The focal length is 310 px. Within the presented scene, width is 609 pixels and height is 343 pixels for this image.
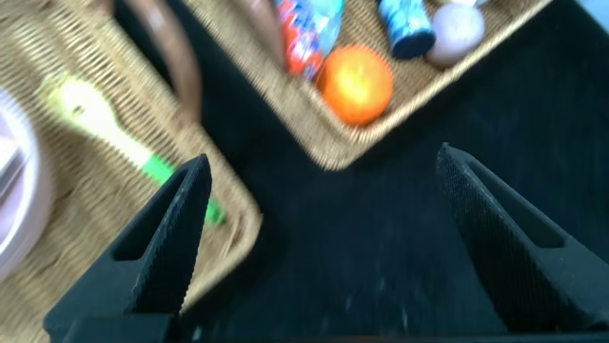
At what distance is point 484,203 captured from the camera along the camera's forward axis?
0.09 meters

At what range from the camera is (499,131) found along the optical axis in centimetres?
36.9

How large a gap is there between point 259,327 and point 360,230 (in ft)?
0.40

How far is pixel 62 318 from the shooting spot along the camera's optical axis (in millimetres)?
63

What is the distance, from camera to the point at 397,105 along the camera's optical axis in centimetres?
33.9

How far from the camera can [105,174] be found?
0.25 meters

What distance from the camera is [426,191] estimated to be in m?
0.32

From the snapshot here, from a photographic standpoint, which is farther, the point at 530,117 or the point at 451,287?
the point at 530,117

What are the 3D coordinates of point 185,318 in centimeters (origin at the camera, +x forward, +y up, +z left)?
(23.4, -11.3, 8.7)

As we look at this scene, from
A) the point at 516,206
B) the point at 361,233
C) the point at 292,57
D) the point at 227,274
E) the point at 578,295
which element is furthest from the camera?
the point at 361,233

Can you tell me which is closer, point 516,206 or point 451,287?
point 516,206

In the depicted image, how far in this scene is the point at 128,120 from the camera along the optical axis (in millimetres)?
262

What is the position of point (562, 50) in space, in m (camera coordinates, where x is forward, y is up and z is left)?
(0.445, 0.176, -0.387)

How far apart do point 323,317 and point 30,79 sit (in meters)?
0.32

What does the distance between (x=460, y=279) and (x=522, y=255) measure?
256 millimetres

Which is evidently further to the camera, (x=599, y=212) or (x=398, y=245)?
(x=599, y=212)

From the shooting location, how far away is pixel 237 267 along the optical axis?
25.4 centimetres

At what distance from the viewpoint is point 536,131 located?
382 millimetres

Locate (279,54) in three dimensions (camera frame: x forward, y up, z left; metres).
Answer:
(0.228, 0.086, 0.014)

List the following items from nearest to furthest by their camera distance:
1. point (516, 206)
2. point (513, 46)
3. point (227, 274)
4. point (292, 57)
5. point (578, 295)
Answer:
1. point (578, 295)
2. point (516, 206)
3. point (292, 57)
4. point (227, 274)
5. point (513, 46)

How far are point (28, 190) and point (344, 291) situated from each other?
0.23 metres

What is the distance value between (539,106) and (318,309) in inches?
15.14

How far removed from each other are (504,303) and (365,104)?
19.7cm
